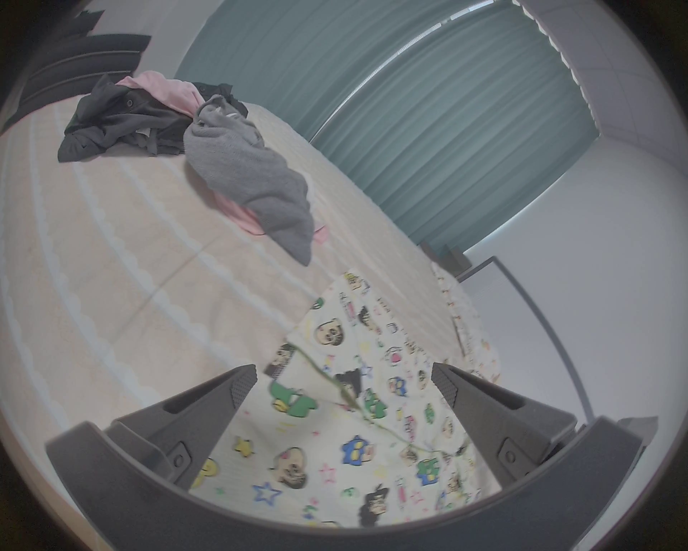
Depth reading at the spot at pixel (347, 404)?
20.5 cm.

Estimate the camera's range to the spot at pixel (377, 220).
90.6 cm.

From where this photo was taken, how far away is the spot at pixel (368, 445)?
18.1 cm.

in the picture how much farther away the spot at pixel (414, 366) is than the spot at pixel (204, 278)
17.6 cm.

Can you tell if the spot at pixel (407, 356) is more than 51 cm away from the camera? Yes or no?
No.

